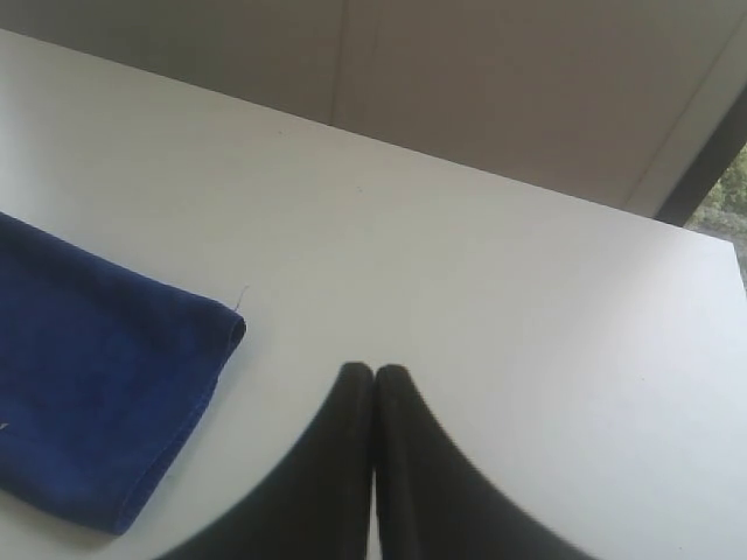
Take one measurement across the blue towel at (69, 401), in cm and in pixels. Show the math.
Real size ≈ 18.0 cm
Edges: (28, 502), (124, 268)
Size in pixels = √((124 - 28)² + (502 - 268)²) = 253 px
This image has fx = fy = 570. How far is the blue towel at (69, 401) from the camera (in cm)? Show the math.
Depth = focal length · real size / size in pixels = 570 · 18.0 / 253 = 40.6 cm
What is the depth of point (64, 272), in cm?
46.5
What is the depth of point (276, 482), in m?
0.075
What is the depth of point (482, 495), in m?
0.073
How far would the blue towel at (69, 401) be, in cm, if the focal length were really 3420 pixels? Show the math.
Depth = focal length · real size / size in pixels = 3420 · 18.0 / 253 = 243.3 cm
